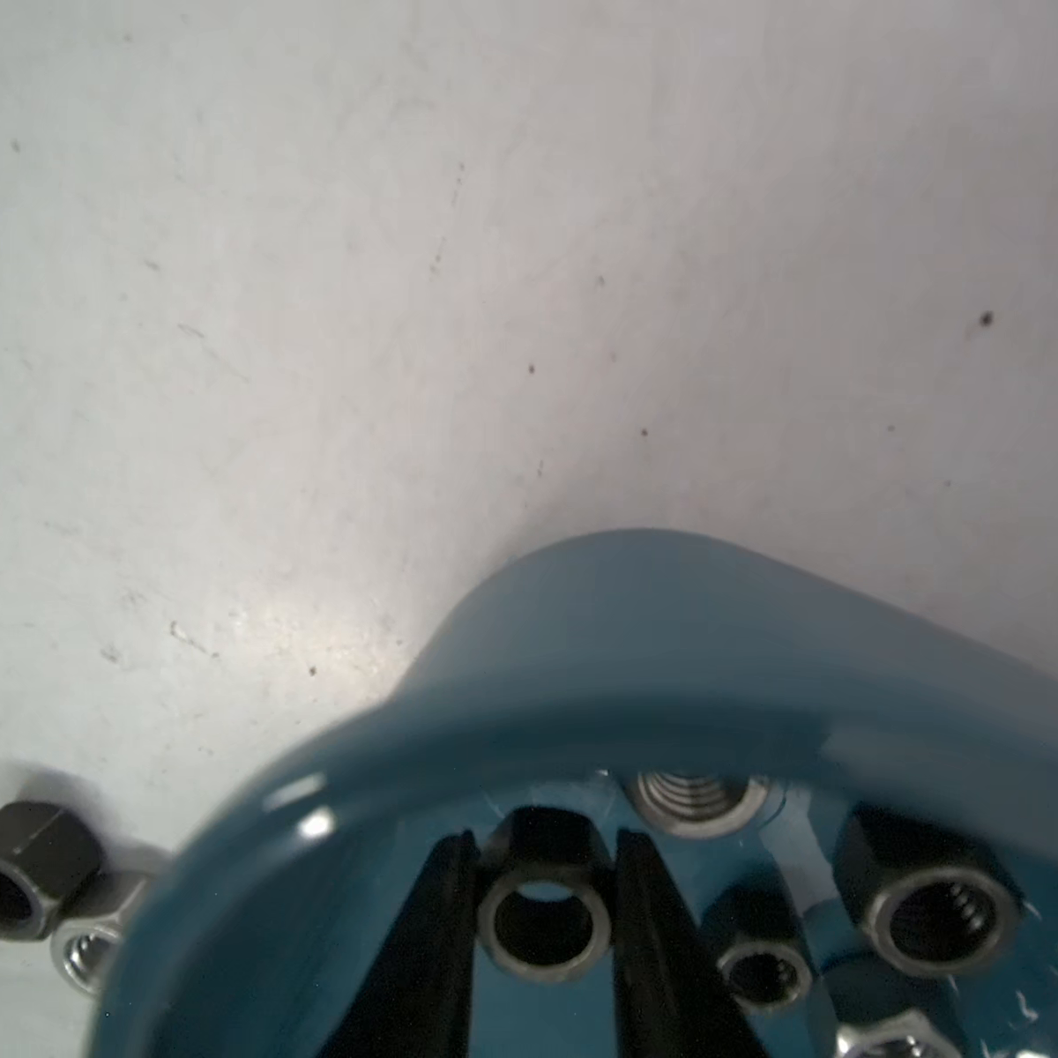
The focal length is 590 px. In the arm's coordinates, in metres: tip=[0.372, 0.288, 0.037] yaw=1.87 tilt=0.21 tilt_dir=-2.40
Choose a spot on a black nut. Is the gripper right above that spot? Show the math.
Black nut: pixel (544, 906)
Spot straight below the gripper: (556, 867)
Error right in the picture ≈ -0.001 m
Error up in the picture ≈ -0.005 m
Picture right, in the arm's axes = (cos(yaw), sin(yaw)) = (cos(1.87), sin(1.87)) = (-0.295, 0.956)
Picture up, in the arm's axes = (-sin(yaw), cos(yaw)) = (-0.956, -0.295)
Move = error right * picture right + error up * picture up = -0.001 * (-0.295, 0.956) + (-0.005) * (-0.956, -0.295) = (0.005, 0.001) m
Target = tip + move = (0.372, 0.288) + (0.005, 0.001) = (0.377, 0.289) m
Distance to move = sqrt(0.005^2 + 0.001^2) = 0.005 m
Lined up (within 0.02 m)? 0.005 < 0.02, so yes
